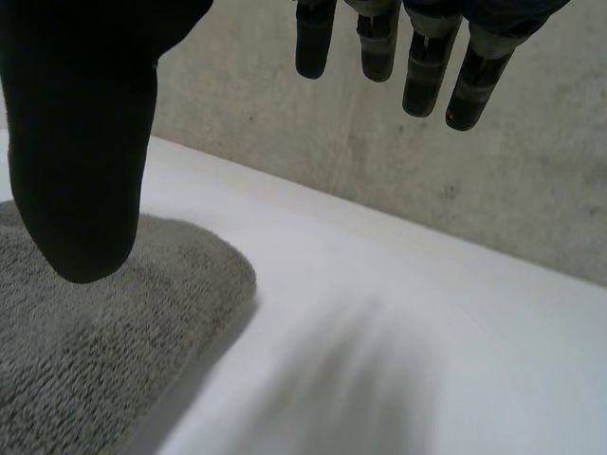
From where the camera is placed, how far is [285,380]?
24.6cm

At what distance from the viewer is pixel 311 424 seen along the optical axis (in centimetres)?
21.8

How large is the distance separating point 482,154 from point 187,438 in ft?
1.91

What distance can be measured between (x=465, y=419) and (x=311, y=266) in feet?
0.68

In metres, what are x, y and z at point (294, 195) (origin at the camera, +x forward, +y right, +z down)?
(0.662, -0.010, -0.051)

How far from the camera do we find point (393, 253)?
497 millimetres

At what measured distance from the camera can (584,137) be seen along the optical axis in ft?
1.76

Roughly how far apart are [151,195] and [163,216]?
7.6 cm

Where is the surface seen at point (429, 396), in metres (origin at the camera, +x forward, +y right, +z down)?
(0.257, 0.089, 0.119)

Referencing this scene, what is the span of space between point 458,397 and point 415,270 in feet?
0.70

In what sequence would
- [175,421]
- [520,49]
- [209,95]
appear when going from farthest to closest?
[209,95]
[520,49]
[175,421]

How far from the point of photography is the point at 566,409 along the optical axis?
0.896ft

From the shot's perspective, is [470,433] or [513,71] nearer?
[470,433]

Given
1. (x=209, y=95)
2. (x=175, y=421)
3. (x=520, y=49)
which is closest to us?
(x=175, y=421)

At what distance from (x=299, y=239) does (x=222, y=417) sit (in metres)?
0.28

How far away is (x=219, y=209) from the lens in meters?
0.51

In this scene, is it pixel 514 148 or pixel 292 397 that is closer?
pixel 292 397

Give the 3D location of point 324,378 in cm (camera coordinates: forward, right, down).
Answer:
(25.4, 1.7, 10.5)

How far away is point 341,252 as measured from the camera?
18.09 inches

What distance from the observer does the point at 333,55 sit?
2.205 ft

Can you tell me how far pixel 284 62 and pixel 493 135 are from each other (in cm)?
40.0

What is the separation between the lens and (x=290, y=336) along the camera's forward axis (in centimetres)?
28.8

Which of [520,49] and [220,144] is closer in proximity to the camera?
[520,49]
